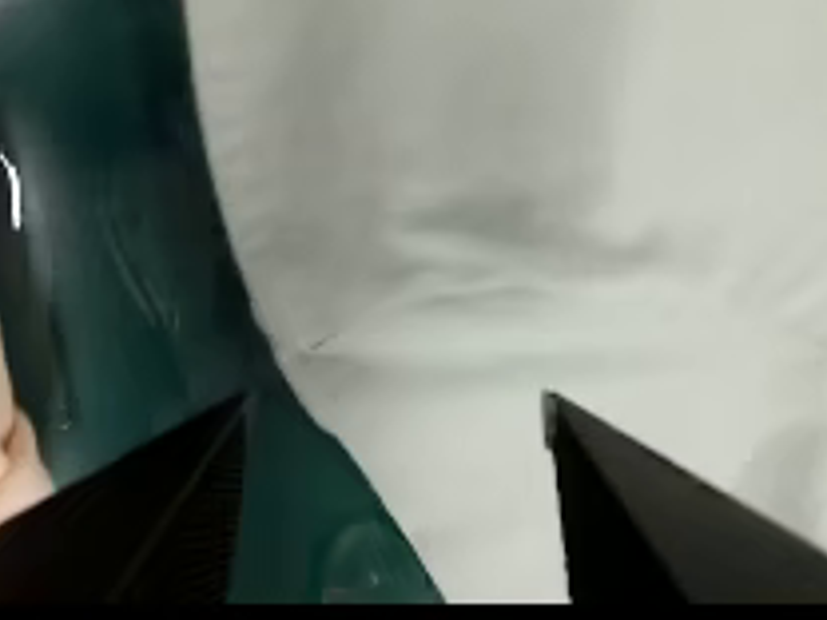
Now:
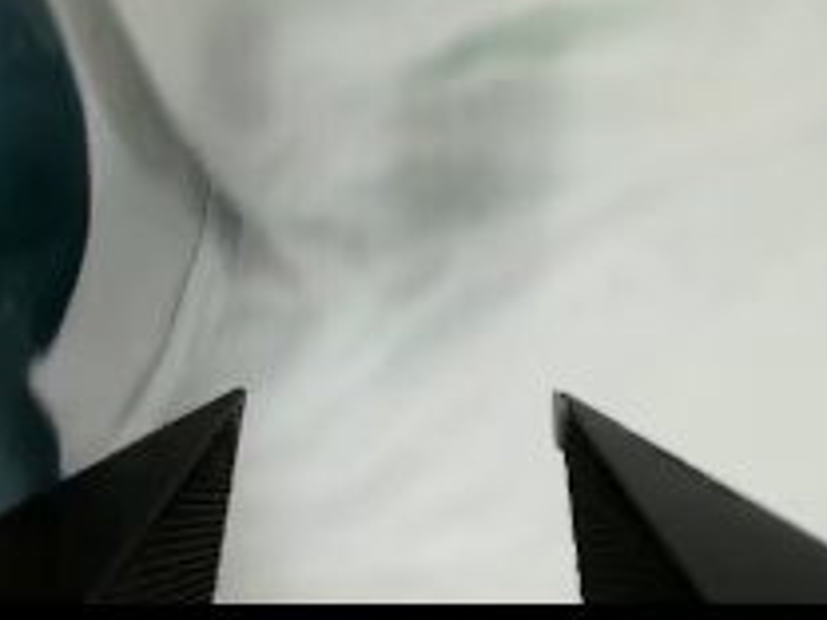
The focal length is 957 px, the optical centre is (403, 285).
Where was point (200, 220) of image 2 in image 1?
moved
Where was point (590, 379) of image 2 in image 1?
[723, 218]
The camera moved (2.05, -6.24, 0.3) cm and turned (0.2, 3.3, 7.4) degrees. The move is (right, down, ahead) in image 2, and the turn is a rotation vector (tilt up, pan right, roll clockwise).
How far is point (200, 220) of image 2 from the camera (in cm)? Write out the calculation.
Match in image 1: it moved, so can't triangulate
Estimated depth ≈ 23.7 cm
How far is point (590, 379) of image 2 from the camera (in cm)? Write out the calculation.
Match in image 1: (723, 218)
Lens distortion: small
With the camera's turn undone = (723, 218) rotated by (-0.2, -3.3, -7.4) degrees = (652, 186)
Disparity in y = 186 - 379 = -193 px
Pixels from centre = 186 - 285 = -99 px
Depth = (focal length * move down - pixels from centre * move ahead) / disparity = (957 * (-6.24) - (-99) * 0.3) / (-193) = (-5971.68 - (-29.7)) / (-193) = -5941.98 / (-193) = 30.8 cm
